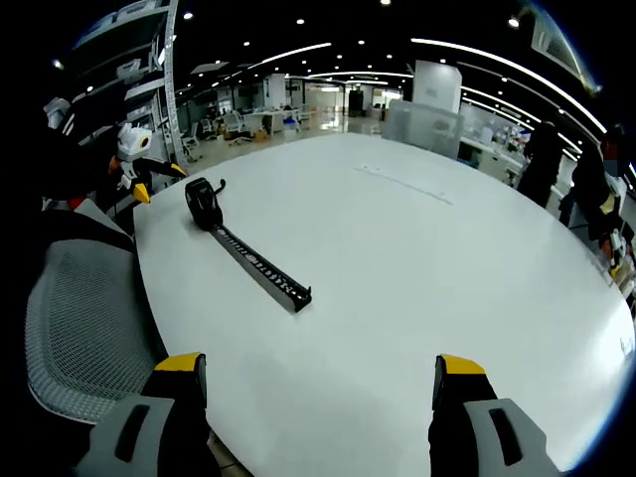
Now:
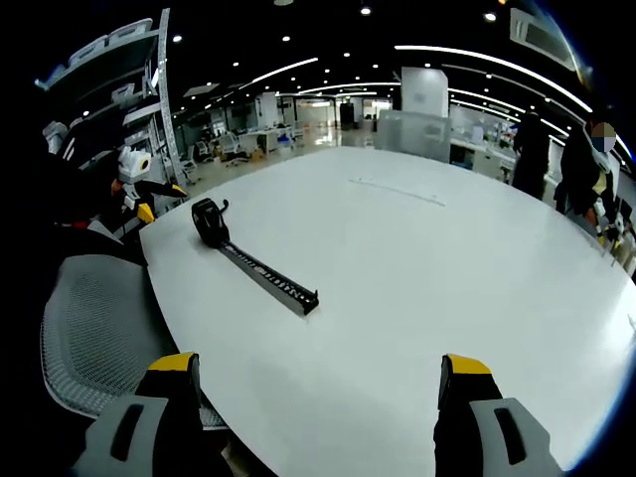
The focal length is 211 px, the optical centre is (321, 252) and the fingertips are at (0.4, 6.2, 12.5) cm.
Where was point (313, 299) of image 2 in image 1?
[305, 296]
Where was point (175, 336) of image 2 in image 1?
[161, 330]
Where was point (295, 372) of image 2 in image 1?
[289, 368]
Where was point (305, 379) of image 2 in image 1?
[299, 375]
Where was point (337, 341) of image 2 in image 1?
[329, 341]
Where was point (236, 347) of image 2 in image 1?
[223, 342]
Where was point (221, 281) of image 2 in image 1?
[210, 268]
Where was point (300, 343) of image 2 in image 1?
[292, 339]
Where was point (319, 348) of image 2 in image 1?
[310, 348]
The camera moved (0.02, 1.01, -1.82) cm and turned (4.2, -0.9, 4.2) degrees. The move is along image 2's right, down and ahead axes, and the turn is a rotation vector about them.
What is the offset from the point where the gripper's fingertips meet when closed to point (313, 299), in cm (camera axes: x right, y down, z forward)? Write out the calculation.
In image 1: (305, 296)
Lens distortion: small
Corrected for the turn = (305, 296) rotated by (-4.2, 0.9, -4.2) degrees = (312, 313)
Shift in y = 313 - 299 = 14 px
Pixels from centre = 313 - 252 = 61 px
Depth = (focal length * move down - pixels from centre * move ahead) / shift = (211 * 1.01 - 61 * (-1.82)) / 14 = (213.11 - (-111.02)) / 14 = 324.13 / 14 = 23.2 cm
Right of the camera ~ -0.9 cm
Down from the camera ~ 5.3 cm
From the fingertips = (right, down, depth) - fingertips = (-0.9, 5.3, 23.2) - (0.4, 6.2, 12.5) = (-1.3, -0.9, 10.7) cm
Between the fingers? no
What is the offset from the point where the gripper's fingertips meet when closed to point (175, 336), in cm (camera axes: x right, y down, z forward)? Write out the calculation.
In image 1: (161, 330)
Lens distortion: too large to triangulate
Depth ~ 20.5 cm
Right of the camera ~ -18.5 cm
Down from the camera ~ 10.6 cm
From the fingertips = (right, down, depth) - fingertips = (-18.5, 10.6, 20.5) - (0.4, 6.2, 12.5) = (-18.9, 4.4, 8.0) cm
Between the fingers? no
